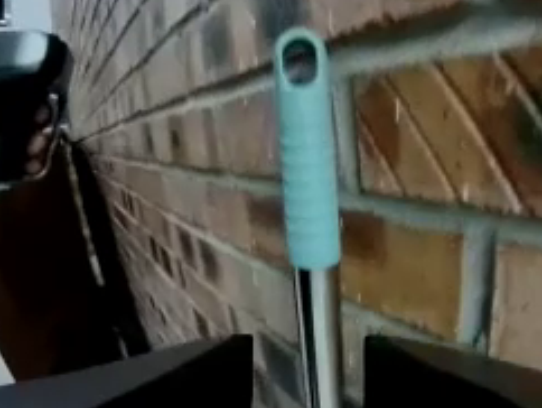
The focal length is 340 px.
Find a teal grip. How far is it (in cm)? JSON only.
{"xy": [310, 191], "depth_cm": 9.4}
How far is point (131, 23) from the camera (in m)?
0.38
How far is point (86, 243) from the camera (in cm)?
110.4
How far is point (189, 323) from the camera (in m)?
0.46
